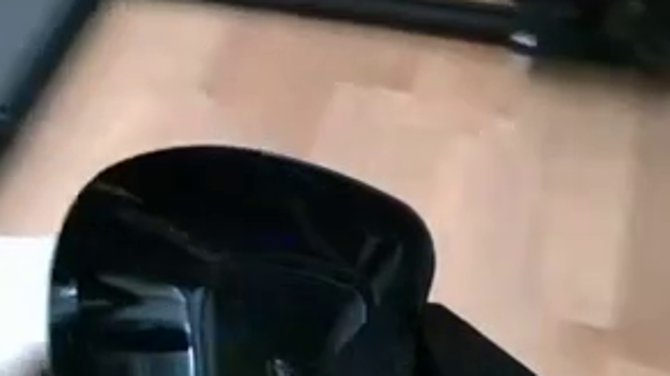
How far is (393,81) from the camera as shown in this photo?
50.0 cm

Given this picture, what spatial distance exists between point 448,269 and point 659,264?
11.5 centimetres

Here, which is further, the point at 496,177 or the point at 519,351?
the point at 496,177

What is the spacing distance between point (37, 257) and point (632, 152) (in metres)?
0.347

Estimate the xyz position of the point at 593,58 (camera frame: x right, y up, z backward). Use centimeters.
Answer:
(17.0, 8.5, -49.4)

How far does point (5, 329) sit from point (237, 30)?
33.5 cm

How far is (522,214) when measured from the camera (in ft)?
1.418

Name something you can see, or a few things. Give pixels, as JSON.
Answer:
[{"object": "glossy rounded-square plate", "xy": [226, 319]}]

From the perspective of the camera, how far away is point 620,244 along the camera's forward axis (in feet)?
1.366

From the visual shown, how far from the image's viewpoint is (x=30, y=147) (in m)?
0.486

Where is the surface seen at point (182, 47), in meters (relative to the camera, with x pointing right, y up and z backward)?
(-0.109, 0.100, -0.532)

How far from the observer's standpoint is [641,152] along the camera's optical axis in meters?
0.452

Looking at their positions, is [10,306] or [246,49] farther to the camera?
[246,49]

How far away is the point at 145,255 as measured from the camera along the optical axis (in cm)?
13.8

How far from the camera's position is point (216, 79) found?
0.512 m

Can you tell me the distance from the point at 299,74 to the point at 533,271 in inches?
8.16

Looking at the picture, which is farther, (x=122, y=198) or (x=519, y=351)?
(x=519, y=351)

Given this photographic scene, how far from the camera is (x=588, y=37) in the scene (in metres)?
0.480
